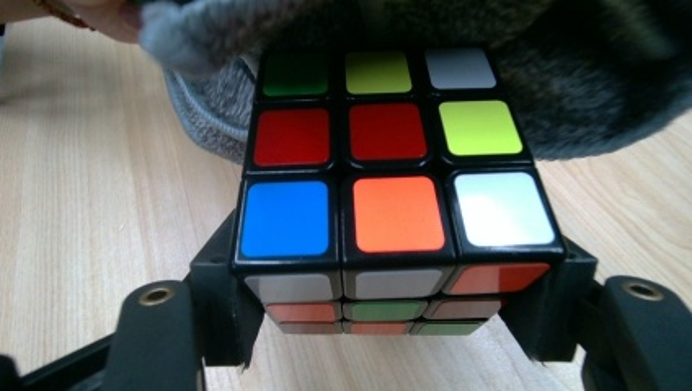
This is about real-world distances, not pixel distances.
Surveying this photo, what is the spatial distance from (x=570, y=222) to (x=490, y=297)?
0.15 metres

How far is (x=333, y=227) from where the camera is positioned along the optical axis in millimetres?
67

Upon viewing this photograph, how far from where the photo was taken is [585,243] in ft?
0.63

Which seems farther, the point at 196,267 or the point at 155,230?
the point at 155,230

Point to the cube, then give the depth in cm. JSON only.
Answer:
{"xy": [392, 181], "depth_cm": 7.2}

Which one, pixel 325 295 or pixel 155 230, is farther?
pixel 155 230

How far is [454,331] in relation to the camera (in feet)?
0.33

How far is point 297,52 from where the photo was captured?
0.09 metres

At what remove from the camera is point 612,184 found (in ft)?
0.71

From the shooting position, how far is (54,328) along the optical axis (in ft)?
0.55

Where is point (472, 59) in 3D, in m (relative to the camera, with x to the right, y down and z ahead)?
(0.031, -0.033, 0.086)

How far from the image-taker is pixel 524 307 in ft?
0.25

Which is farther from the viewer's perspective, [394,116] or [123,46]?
[123,46]

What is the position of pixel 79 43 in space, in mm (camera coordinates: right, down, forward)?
(-219, -127, 290)

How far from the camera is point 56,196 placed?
0.21 m

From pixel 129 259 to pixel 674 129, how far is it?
353mm

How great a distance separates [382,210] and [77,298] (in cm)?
18.1

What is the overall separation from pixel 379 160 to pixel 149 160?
0.653 ft

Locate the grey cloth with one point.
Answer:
[573,90]
